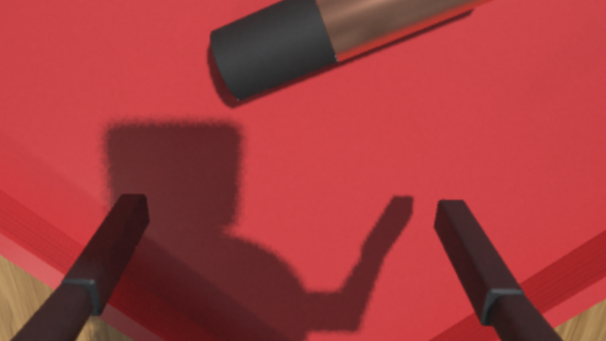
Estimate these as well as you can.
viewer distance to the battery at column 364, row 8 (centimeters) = 10
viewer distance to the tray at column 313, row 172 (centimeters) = 14
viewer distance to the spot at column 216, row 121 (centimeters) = 13
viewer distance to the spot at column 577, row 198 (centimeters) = 15
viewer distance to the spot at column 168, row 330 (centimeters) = 16
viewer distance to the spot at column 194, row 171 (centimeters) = 14
